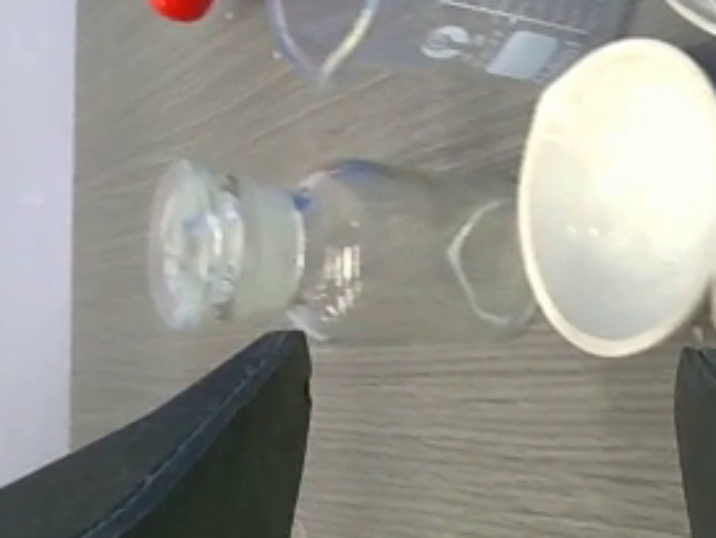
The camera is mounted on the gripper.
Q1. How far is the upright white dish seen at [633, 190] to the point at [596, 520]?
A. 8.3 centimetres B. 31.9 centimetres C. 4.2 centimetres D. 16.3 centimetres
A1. A

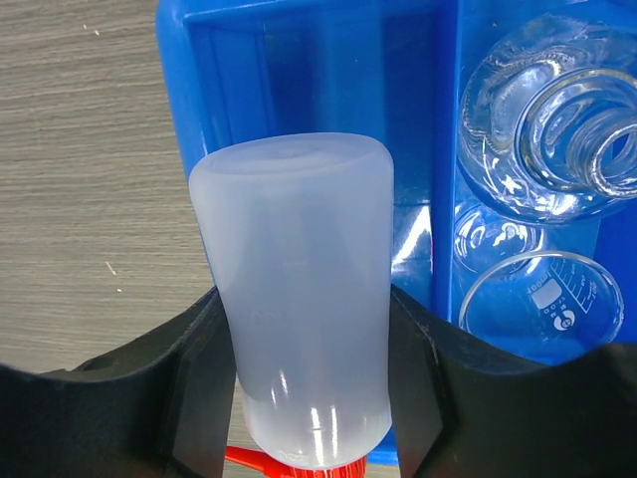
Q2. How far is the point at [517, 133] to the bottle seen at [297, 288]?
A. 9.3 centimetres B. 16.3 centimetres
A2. A

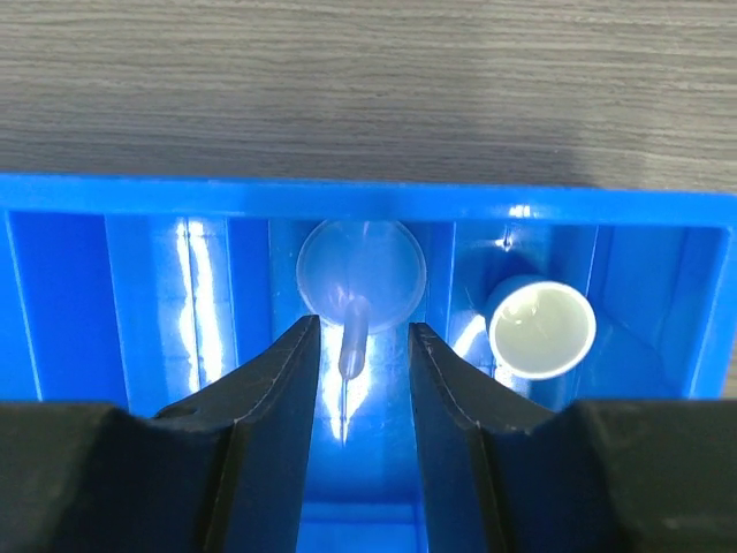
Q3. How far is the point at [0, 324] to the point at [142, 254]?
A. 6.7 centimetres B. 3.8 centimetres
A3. A

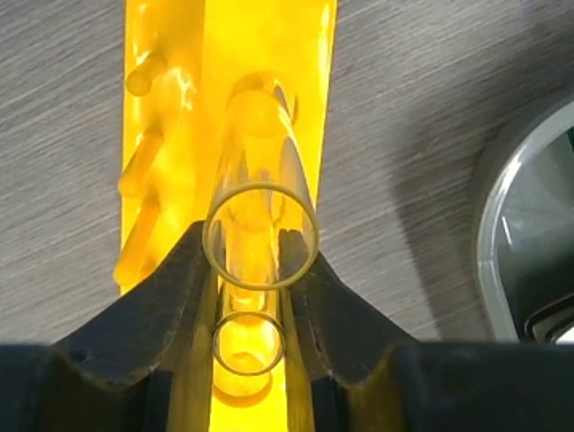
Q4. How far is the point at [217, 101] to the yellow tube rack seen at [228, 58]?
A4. 1.3 centimetres

